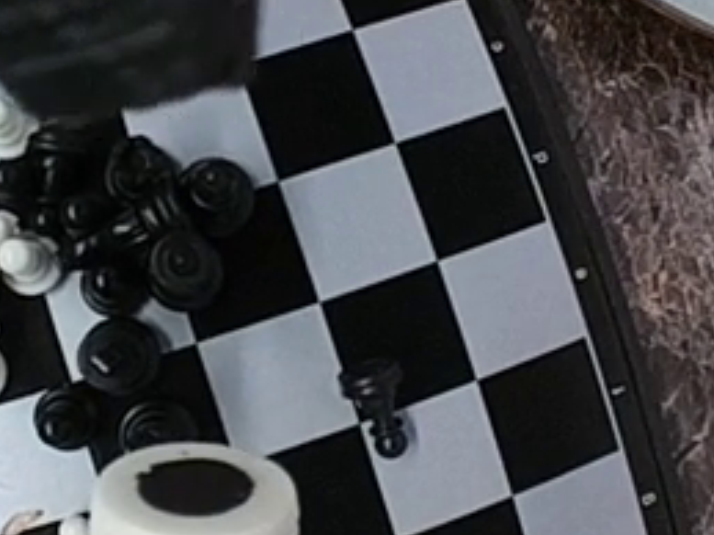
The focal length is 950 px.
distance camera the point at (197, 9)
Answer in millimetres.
51 millimetres

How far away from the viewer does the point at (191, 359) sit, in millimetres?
226 millimetres

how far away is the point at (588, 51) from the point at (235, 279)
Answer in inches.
4.9 inches

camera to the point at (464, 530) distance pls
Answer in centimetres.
23.4 centimetres

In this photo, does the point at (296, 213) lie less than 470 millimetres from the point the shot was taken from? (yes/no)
yes

